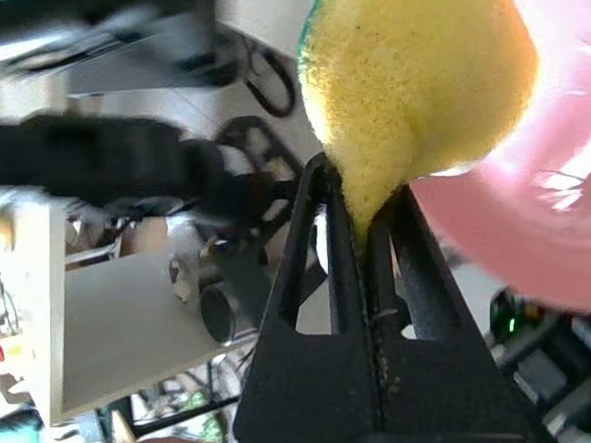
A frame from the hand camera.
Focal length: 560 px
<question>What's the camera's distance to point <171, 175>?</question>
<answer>0.491 m</answer>
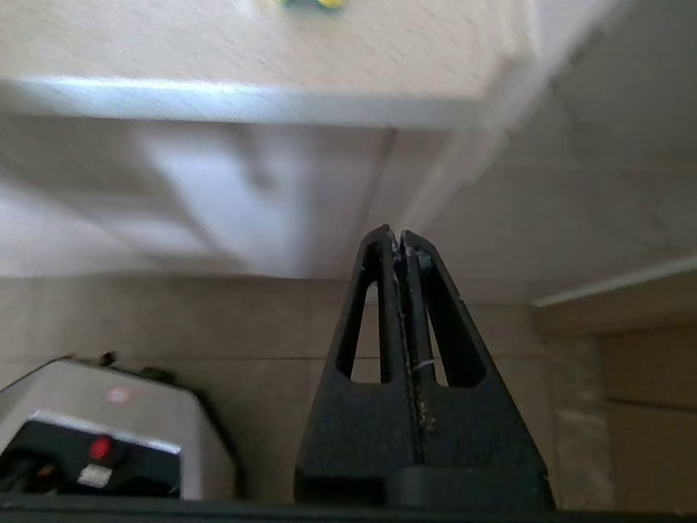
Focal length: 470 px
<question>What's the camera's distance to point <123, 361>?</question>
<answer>1.034 m</answer>
